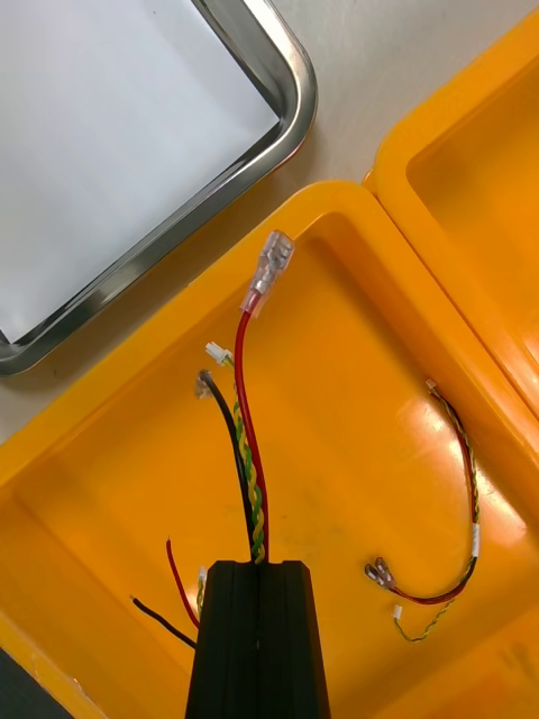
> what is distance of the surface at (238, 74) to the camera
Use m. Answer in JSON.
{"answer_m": 0.252}
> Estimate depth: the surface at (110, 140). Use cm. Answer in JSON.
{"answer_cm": 25.8}
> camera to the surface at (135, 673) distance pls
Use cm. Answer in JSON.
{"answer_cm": 28.8}
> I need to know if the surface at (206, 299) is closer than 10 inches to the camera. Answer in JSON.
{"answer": true}
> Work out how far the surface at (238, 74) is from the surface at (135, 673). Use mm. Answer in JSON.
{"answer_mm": 378}
